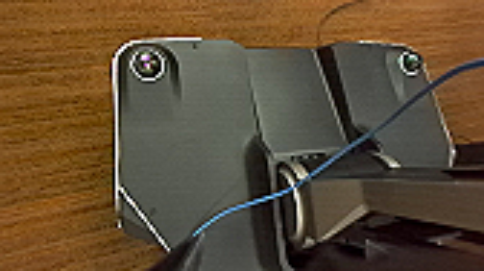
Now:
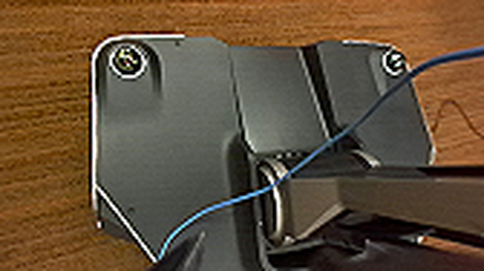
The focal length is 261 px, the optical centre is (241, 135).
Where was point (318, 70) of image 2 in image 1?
[333, 70]
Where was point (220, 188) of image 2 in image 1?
[239, 190]
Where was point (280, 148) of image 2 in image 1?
[298, 150]
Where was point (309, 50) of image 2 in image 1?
[324, 50]
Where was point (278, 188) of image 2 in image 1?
[298, 191]
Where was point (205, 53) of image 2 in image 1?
[223, 55]
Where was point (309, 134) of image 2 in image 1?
[326, 136]
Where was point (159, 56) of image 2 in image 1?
[177, 59]
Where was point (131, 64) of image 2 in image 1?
[150, 67]
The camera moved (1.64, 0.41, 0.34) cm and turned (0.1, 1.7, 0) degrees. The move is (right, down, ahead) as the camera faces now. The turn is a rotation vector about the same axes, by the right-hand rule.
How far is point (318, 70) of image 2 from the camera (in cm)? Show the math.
Same point in image 1: (333, 70)
Lens distortion: small
Without the rotation = (333, 70) rotated by (-0.1, -1.7, 0) degrees = (324, 71)
Parallax in x = 324 - 318 = 6 px, too small to triangulate
Depth: about 54.1 cm
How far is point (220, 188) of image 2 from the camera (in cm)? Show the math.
Same point in image 1: (239, 190)
Lens distortion: small
Without the rotation = (239, 190) rotated by (-0.1, -1.7, 0) degrees = (231, 191)
Parallax in x = 231 - 220 = 11 px
Pixels from centre = 231 - 241 = -10 px
Depth = (focal length * move right - pixels from centre * move ahead) / parallax = (261 * 1.64 - (-10) * 0.34) / 11 = (428.04 - (-3.4)) / 11 = 431.44 / 11 = 39.2 cm
